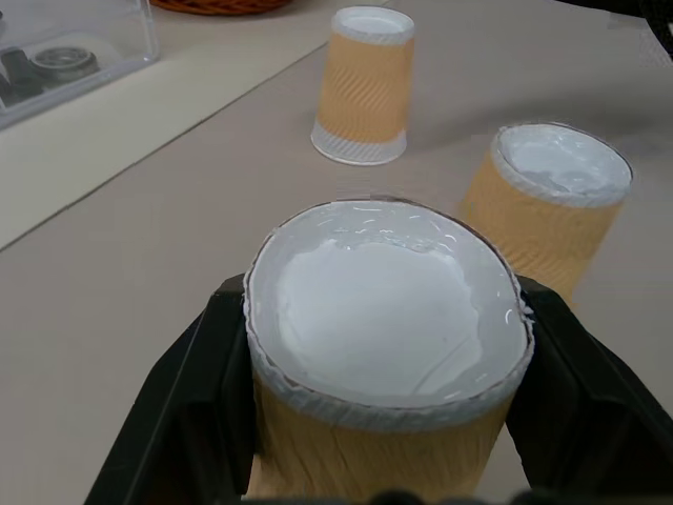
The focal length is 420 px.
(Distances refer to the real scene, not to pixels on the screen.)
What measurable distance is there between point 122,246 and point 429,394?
8.18 inches

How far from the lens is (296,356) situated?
0.210ft

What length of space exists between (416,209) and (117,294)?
172mm

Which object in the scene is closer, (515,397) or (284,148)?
(515,397)

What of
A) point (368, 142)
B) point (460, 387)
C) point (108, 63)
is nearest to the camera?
point (460, 387)

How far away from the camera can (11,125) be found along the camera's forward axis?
0.295 m

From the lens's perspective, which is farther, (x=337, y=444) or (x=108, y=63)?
(x=108, y=63)

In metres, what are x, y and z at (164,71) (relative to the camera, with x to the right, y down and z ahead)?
(-0.154, -0.164, 0.368)

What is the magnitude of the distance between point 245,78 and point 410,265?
341 millimetres

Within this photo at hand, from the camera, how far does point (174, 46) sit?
40.3cm

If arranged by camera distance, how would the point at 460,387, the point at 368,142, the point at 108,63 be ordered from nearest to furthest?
the point at 460,387 < the point at 368,142 < the point at 108,63

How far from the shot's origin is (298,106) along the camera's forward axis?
0.338m

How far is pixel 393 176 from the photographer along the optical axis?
0.282m

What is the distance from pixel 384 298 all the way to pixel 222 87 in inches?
13.14

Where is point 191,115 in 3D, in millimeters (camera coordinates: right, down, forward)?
(-112, -107, 319)

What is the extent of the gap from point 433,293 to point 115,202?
230 mm

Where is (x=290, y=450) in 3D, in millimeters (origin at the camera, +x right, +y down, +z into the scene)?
(-8, 32, 68)

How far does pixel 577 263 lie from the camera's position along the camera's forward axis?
6.67 inches

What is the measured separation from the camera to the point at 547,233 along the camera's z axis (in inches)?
6.16

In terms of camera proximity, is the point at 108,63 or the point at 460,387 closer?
the point at 460,387

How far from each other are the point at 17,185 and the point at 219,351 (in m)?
0.261

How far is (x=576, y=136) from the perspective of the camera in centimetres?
17.2

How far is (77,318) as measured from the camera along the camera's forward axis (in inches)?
7.47
